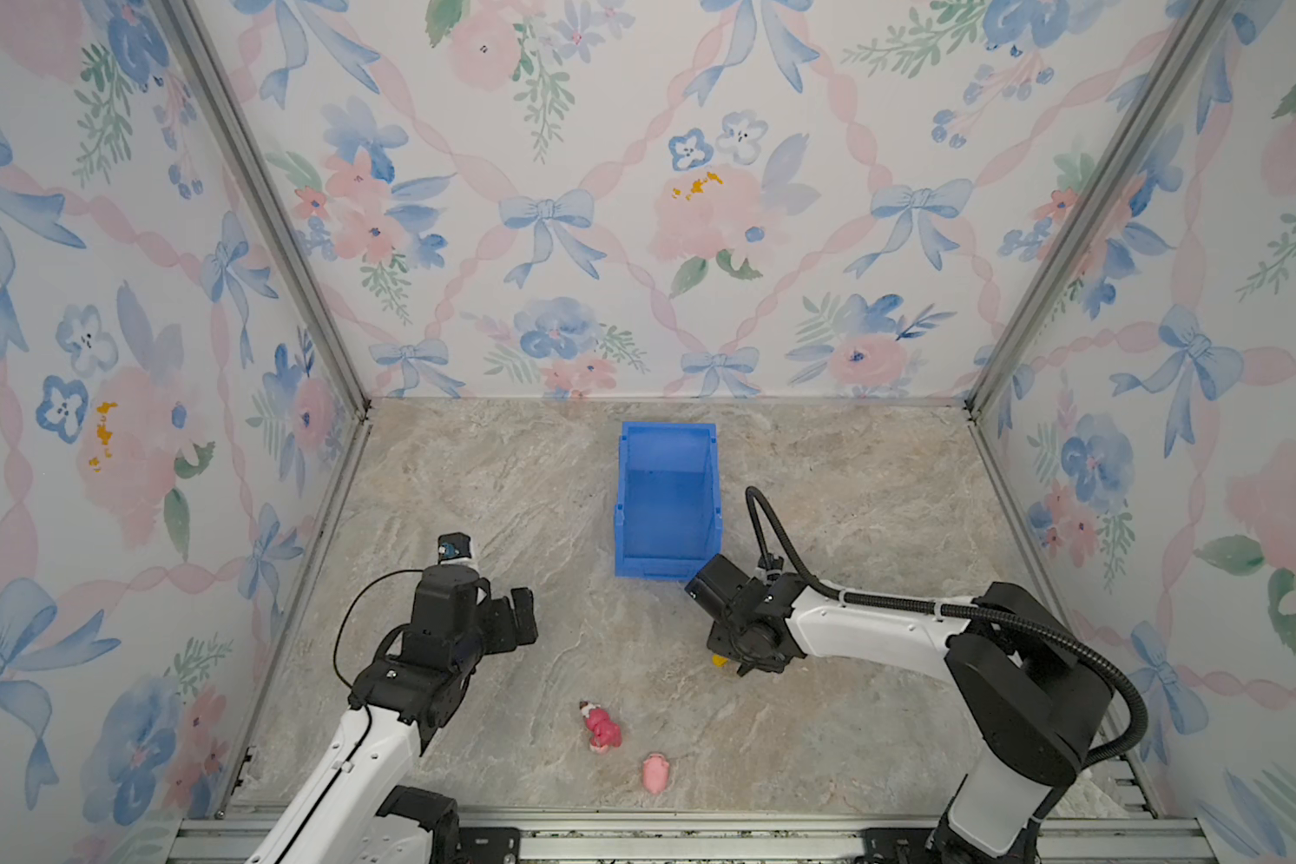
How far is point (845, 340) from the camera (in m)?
1.156
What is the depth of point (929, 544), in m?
1.034
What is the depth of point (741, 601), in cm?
72.6
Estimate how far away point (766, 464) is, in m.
1.134
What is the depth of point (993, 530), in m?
1.051
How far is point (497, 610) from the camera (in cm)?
75.1
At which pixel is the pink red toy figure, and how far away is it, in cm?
(604, 734), 81.9 cm
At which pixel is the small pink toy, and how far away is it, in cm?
(656, 771), 80.5 cm
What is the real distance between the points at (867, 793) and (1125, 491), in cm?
54.7
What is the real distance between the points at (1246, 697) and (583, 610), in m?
0.789
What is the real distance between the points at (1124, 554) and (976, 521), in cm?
20.3
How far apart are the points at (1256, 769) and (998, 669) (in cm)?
50.1
